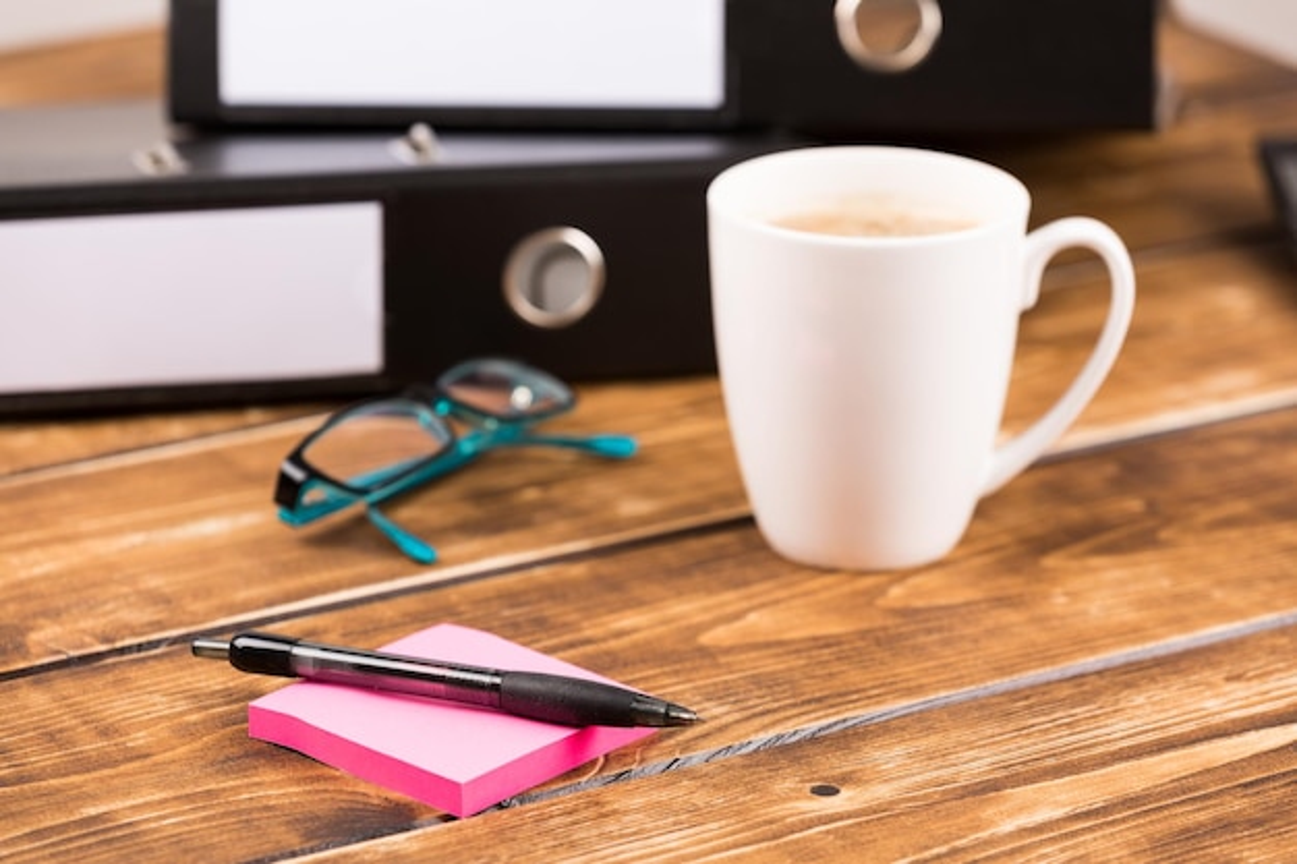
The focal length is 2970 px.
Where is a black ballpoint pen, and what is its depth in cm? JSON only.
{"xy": [450, 682], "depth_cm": 77.2}
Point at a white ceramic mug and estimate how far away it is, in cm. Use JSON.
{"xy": [885, 347], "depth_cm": 82.3}
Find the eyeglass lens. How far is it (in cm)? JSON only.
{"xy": [378, 446], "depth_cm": 91.6}
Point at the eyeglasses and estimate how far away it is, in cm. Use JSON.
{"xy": [425, 442], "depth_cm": 92.0}
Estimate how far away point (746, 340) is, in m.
0.84
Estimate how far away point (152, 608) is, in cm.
84.1
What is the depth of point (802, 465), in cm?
85.0
